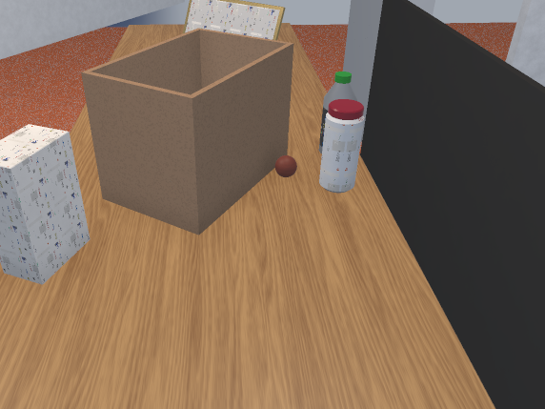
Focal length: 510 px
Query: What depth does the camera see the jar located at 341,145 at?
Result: 83.2 cm.
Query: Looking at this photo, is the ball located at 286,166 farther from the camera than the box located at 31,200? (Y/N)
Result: Y.
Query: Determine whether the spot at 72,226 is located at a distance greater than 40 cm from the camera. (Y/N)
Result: Y.
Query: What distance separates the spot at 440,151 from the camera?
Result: 145.6 cm.
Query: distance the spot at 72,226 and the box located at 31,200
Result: 9.9 cm.
